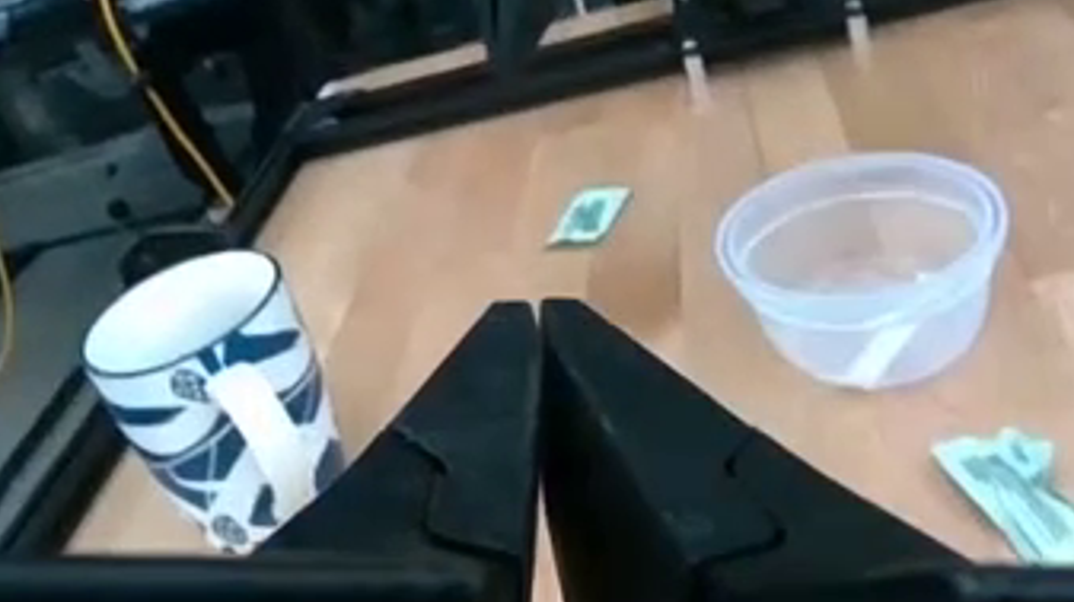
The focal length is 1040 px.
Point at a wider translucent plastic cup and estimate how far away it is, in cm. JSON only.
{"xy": [862, 240], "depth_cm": 44.0}
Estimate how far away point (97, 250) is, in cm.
310.3
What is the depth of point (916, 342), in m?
0.37
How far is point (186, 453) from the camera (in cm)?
38.4
